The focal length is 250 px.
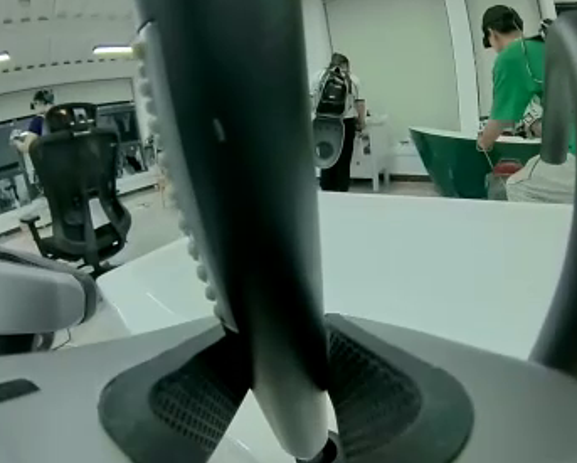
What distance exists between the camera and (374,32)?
8.201ft

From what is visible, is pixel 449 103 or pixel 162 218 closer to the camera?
pixel 449 103

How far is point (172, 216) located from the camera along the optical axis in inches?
120.77

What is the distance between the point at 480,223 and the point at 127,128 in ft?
19.908

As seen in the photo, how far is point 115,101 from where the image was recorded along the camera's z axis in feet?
13.934

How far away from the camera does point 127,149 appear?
4772 mm

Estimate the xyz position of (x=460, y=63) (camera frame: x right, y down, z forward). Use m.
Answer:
(1.849, -1.723, 2.021)

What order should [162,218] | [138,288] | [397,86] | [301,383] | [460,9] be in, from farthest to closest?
[162,218]
[397,86]
[460,9]
[138,288]
[301,383]

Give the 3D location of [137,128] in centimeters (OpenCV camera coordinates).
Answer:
(-335.4, -216.4, 479.0)

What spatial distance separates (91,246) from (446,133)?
9.370ft

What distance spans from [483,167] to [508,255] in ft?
6.394

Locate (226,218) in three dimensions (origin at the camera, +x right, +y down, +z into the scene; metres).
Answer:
(-0.015, -0.003, 0.059)

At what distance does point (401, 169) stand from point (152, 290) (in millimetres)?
3128

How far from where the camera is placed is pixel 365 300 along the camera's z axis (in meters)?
0.428

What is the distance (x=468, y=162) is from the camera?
189.2 centimetres

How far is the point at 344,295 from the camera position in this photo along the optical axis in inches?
17.78

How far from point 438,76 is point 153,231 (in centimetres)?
372.0

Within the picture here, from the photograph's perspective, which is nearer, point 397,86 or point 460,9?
point 460,9

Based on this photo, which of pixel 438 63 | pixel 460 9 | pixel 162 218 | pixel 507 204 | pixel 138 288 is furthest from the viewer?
pixel 162 218

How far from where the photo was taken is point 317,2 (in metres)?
2.624

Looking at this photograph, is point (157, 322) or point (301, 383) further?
point (157, 322)

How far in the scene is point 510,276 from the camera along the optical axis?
1.295 ft

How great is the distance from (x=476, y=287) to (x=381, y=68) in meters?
3.228
